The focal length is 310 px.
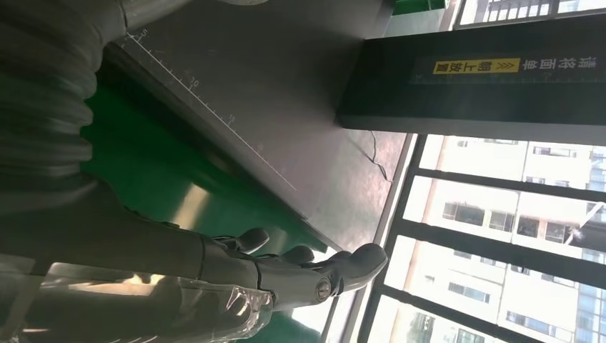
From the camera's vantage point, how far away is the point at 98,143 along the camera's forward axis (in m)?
0.265

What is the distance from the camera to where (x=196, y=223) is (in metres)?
0.357

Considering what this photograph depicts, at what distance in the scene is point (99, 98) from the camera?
258 millimetres

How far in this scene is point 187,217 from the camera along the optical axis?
1.136 feet

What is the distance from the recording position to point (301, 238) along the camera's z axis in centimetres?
51.8
